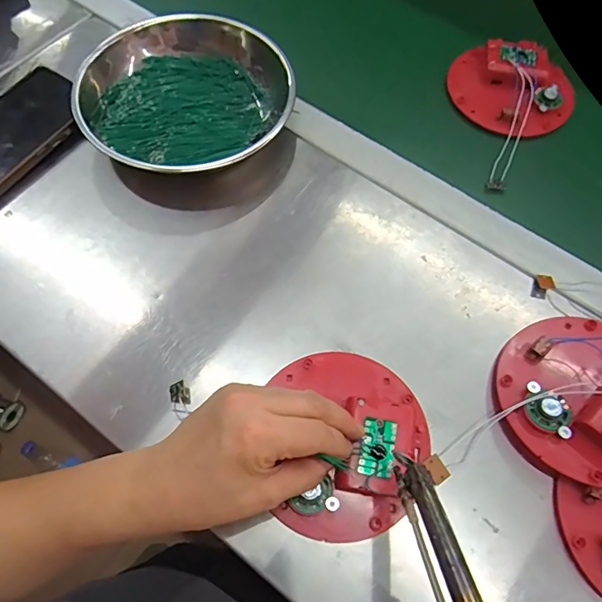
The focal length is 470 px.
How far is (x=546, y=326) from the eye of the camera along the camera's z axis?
0.361 meters

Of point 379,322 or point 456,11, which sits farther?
point 456,11

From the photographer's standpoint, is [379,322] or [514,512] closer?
[514,512]

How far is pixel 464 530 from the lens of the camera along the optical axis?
0.303 metres

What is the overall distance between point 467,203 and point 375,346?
0.549 feet

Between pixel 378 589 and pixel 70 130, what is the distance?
1.566 ft

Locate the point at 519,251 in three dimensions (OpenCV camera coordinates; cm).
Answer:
(18.6, -4.2, 40.2)

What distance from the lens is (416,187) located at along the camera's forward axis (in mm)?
425

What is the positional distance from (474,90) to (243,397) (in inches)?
16.02

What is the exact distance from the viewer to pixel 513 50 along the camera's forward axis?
48.4 cm

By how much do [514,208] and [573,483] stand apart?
23.4 cm

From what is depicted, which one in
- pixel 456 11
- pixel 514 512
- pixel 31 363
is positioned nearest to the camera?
pixel 514 512

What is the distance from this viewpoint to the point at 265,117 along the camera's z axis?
1.432ft

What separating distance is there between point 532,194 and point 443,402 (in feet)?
0.734

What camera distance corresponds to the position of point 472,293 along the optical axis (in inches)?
14.94

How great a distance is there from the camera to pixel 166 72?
460 millimetres

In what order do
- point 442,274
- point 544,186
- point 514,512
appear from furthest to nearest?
point 544,186, point 442,274, point 514,512

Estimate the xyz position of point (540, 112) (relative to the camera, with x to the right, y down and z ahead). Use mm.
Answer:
(235, -185, 466)

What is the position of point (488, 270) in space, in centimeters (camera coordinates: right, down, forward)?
(15.5, -2.5, 39.2)

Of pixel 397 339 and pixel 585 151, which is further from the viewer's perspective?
pixel 585 151

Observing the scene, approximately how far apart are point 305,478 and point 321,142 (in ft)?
1.008

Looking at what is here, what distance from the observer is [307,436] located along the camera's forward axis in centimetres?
25.7

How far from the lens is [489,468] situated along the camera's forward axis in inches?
12.81
